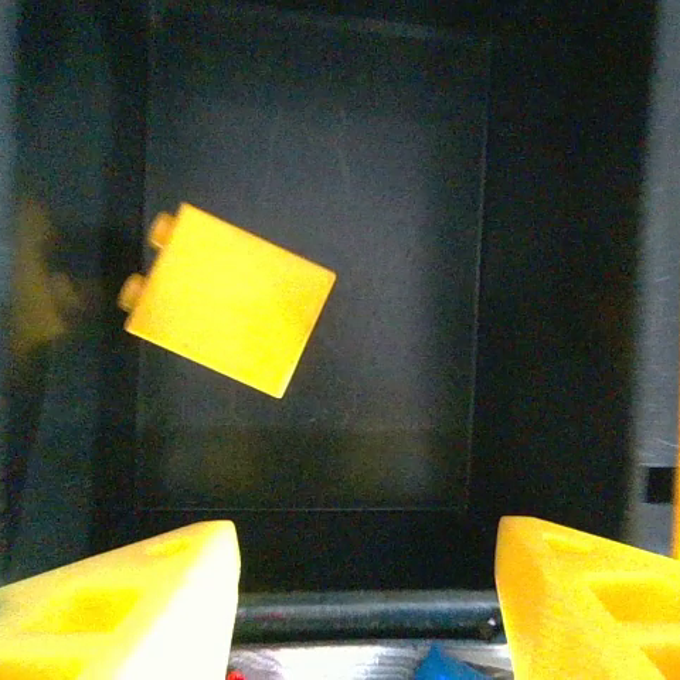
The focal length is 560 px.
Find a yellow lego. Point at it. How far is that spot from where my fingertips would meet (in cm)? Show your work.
Where the fingertips would meet: pixel (364, 549), depth ≈ 9.3 cm
Yellow lego: pixel (228, 301), depth ≈ 12.5 cm
Forward = object depth − fingertip depth = 12.5 − 9.3 = 3.2 cm
Right of the fingertips ≈ -3.0 cm
Down from the fingertips ≈ -4.4 cm
Distance = √(forward² + right² + down²) = √(3.2² + (-3.0)² + (-4.4)²) = 6.2 cm
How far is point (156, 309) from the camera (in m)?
0.123
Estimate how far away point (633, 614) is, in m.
0.071
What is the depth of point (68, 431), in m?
0.109
